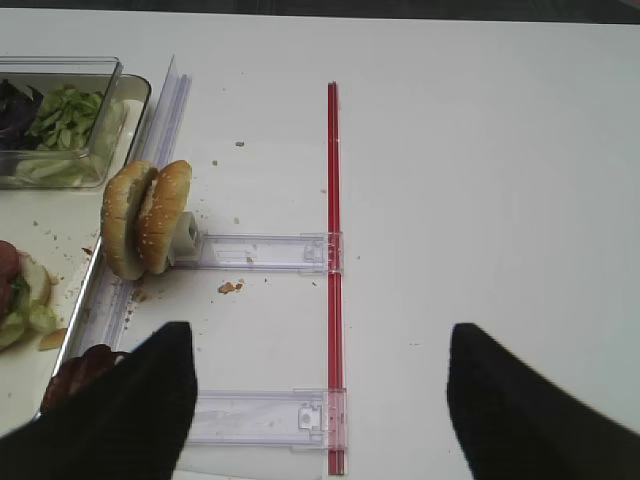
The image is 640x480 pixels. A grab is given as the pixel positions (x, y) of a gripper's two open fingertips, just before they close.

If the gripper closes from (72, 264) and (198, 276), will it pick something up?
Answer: No

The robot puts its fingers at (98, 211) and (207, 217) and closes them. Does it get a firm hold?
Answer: Yes

